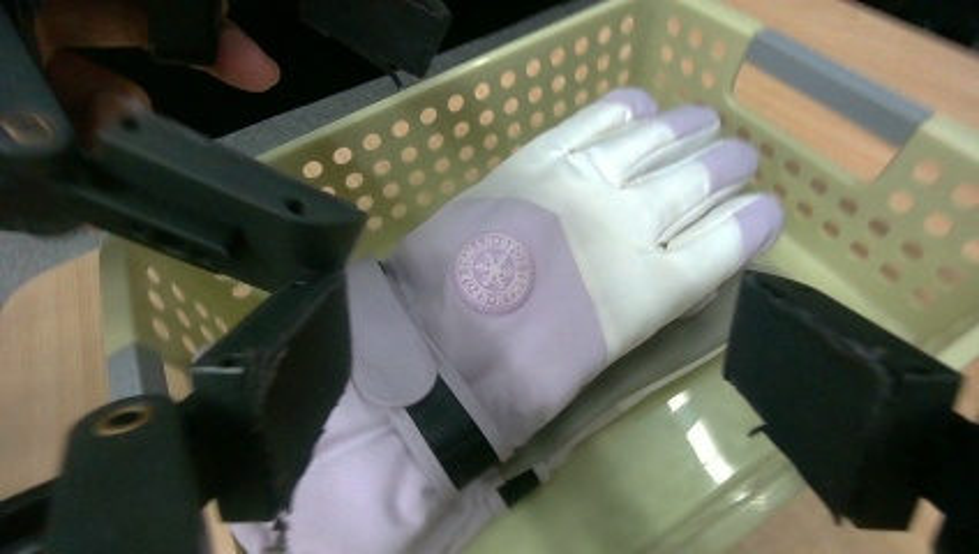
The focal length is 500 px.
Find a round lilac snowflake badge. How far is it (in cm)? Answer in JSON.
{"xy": [495, 271], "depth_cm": 17.9}
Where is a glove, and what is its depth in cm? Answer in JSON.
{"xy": [599, 236], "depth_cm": 18.5}
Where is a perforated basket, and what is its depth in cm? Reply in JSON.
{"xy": [668, 485], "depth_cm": 19.6}
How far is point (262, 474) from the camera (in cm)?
6.2
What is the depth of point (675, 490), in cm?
19.5
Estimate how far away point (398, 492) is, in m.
0.148
